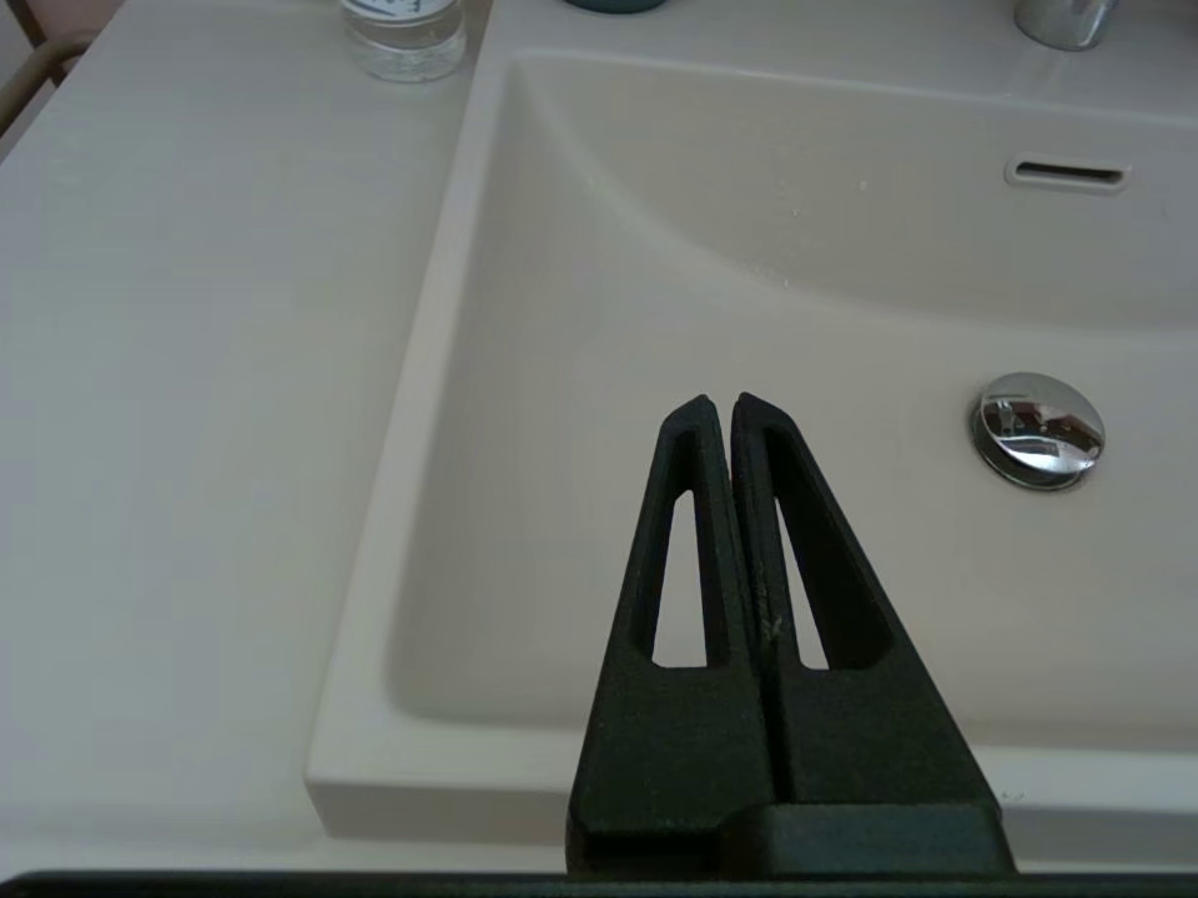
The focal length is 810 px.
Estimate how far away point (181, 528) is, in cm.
32.0
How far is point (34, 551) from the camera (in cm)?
31.0
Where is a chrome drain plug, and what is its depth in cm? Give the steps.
Position in the image: (1036, 425)
Edge pixels: (989, 384), (1083, 477)
Span in pixels = sqrt((1083 - 989)^2 + (477 - 384)^2) = 132 px
True span: about 7.0 cm
Depth = focal length * true span / span in pixels = 810 * 7.0 / 132 = 43.0 cm
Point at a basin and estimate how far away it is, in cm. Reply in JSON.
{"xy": [748, 216], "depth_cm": 45.0}
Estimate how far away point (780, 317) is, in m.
0.471
